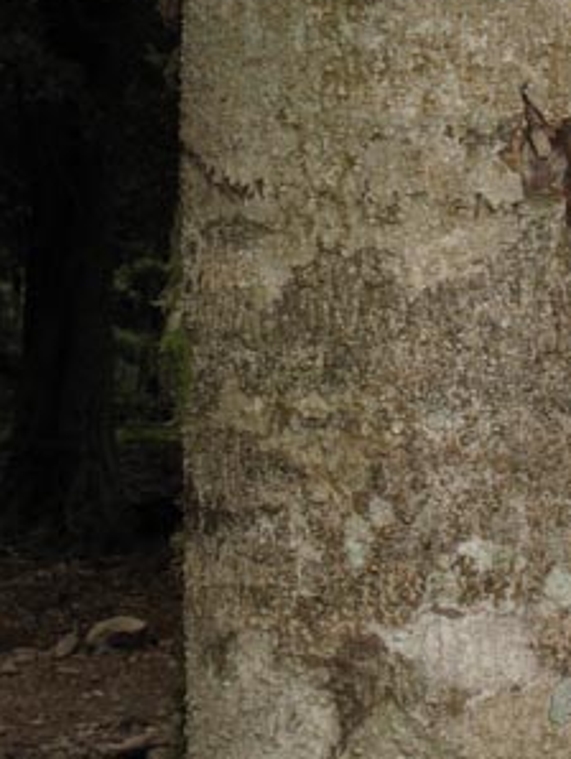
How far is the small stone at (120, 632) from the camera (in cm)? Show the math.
Endpoints: (85, 635), (148, 628)
Actual size ≈ 34.8 cm
Size in the image = √((148 − 85)² + (635 − 628)²) = 63 px
Focal length ≈ 1340 px
Distance from the camera = focal length × actual size / size in the image = 1340 × 34.8 / 63 = 740.2 cm
